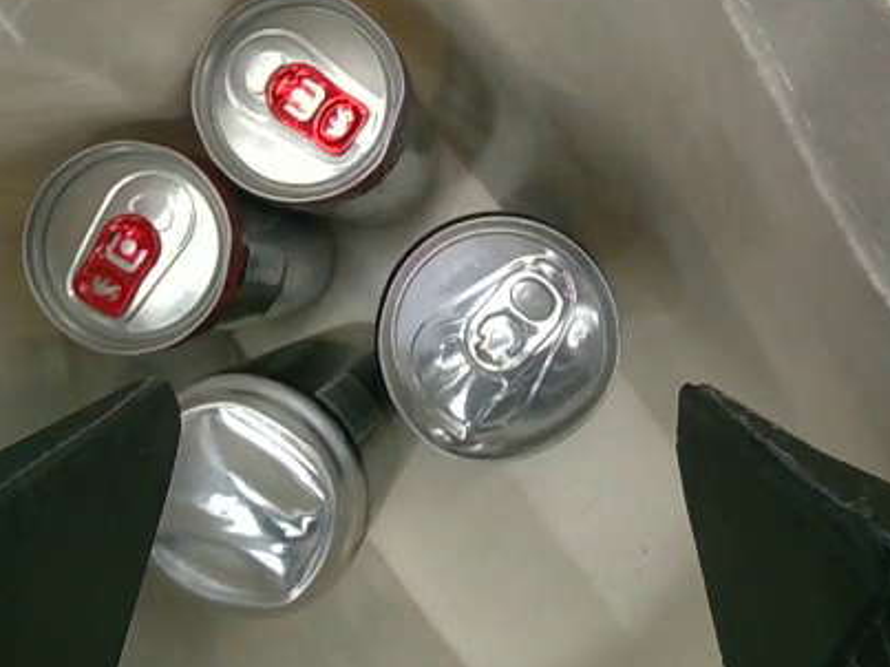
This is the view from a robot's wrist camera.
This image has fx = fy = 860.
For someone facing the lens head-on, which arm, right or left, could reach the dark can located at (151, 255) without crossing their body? right
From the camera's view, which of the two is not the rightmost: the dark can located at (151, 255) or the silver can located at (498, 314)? the dark can
